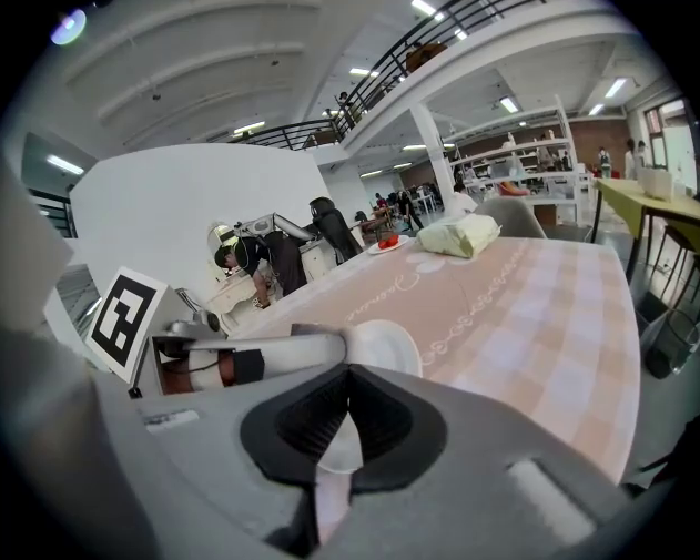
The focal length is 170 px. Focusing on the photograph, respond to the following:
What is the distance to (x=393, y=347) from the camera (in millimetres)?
183

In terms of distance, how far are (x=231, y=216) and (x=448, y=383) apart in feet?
7.791

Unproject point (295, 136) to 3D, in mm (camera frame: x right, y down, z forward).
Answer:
(-1296, -3416, 3174)

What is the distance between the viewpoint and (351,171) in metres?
4.256

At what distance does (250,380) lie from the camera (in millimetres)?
79

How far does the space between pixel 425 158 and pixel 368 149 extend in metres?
1.654

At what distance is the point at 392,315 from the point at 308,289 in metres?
0.328

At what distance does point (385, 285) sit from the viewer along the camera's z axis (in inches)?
13.36

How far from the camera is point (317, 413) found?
0.068 metres

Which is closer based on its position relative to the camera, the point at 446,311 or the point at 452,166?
the point at 446,311

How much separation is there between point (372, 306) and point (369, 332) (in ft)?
0.258

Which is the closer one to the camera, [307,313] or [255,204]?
[307,313]

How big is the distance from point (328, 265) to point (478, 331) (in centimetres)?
185.8

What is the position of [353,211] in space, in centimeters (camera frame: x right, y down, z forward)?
(9.0, -187.8, 437.0)

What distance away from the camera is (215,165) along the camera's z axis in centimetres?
153.4

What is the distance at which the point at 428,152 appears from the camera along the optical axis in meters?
2.258

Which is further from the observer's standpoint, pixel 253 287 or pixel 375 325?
pixel 253 287

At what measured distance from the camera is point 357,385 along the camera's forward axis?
0.086 metres

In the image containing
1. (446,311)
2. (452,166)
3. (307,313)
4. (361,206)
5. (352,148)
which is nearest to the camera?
(446,311)

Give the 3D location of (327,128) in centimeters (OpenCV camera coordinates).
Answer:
(-57.6, -394.3, 344.2)

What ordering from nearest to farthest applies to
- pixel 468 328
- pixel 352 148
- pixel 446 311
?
pixel 468 328 < pixel 446 311 < pixel 352 148

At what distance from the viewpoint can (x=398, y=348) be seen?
17.6 centimetres

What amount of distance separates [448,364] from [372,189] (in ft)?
16.401
